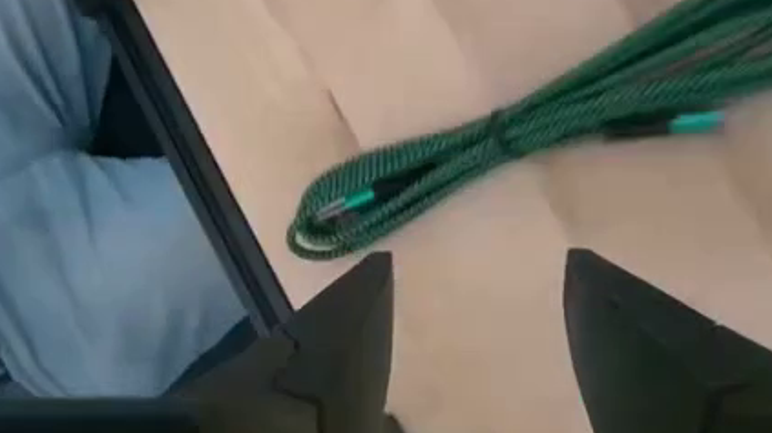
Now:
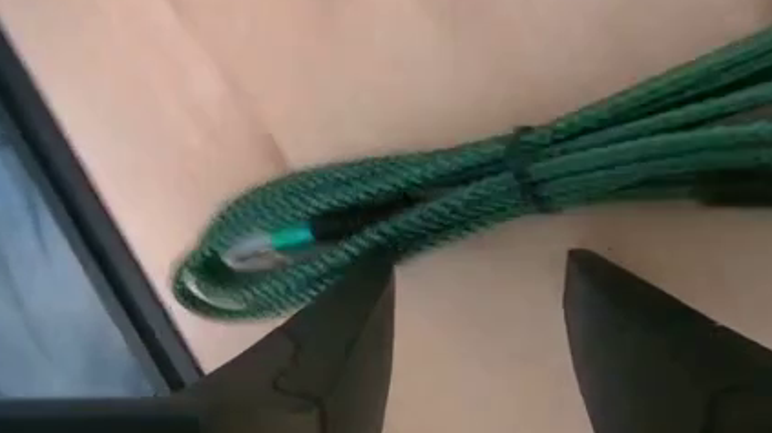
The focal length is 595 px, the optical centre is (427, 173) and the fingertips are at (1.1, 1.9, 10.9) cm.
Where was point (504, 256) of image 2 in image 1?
[493, 194]
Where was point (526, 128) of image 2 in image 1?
[501, 110]
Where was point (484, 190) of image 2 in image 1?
[478, 152]
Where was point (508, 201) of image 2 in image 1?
[493, 155]
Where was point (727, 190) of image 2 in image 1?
[616, 131]
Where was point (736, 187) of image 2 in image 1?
[621, 128]
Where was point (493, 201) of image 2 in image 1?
[484, 157]
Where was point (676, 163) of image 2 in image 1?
[589, 119]
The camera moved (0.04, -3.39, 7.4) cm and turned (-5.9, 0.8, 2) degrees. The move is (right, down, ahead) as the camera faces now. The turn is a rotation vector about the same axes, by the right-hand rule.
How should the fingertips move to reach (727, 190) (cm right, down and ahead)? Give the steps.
In image 1: (616, 131)
Lens distortion: small
Corrected for the turn = (616, 131) rotated by (5.9, -0.8, -2) degrees = (607, 63)
Parallax in y = 63 - 190 = -127 px
Pixels from centre = 63 - 173 = -110 px
Depth = (focal length × move down - pixels from centre × move ahead) / parallax = (595 × (-3.39) - (-110) × 7.4) / (-127) = (-2017.05 - (-814)) / (-127) = -1203.05 / (-127) = 9.5 cm
Right of the camera = (x - centre x) × depth / focal length = (727 - 427) × 9.5 / 595 = 4.8 cm
Down from the camera = (y - centre y) × depth / focal length = (190 - 173) × 9.5 / 595 = 0.3 cm
From the fingertips = (right, down, depth) - fingertips = (4.8, 0.3, 9.5) - (1.1, 1.9, 10.9) = (3.7, -1.6, -1.4) cm
Between the fingers? no
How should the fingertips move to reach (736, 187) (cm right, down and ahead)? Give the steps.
In image 1: (621, 128)
Lens distortion: small
Corrected for the turn = (621, 128) rotated by (5.9, -0.8, -2) degrees = (612, 59)
Parallax in y = 59 - 187 = -128 px
Pixels from centre = 59 - 173 = -114 px
Depth = (focal length × move down - pixels from centre × move ahead) / parallax = (595 × (-3.39) - (-114) × 7.4) / (-128) = (-2017.05 - (-843.6)) / (-128) = -1173.45 / (-128) = 9.2 cm
Right of the camera = (x - centre x) × depth / focal length = (736 - 427) × 9.2 / 595 = 4.8 cm
Down from the camera = (y - centre y) × depth / focal length = (187 - 173) × 9.2 / 595 = 0.2 cm
From the fingertips = (right, down, depth) - fingertips = (4.8, 0.2, 9.2) - (1.1, 1.9, 10.9) = (3.7, -1.7, -1.7) cm
Between the fingers? no
